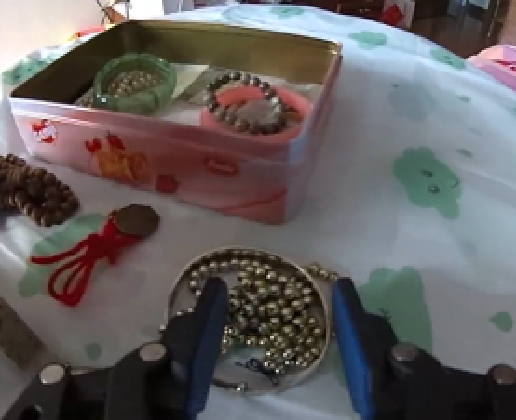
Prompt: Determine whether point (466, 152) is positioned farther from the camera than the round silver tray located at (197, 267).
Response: yes

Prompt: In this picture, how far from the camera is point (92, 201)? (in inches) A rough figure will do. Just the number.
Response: 7

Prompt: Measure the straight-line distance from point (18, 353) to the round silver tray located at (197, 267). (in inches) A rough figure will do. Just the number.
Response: 4

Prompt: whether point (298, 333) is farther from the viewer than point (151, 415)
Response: yes

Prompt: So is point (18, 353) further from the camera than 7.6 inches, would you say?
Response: no

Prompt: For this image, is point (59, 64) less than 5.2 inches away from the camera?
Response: no

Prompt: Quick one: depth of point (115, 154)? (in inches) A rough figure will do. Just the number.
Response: 7

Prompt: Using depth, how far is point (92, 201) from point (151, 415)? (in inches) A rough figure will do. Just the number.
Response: 6

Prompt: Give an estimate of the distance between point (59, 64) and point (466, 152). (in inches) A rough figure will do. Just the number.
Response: 12

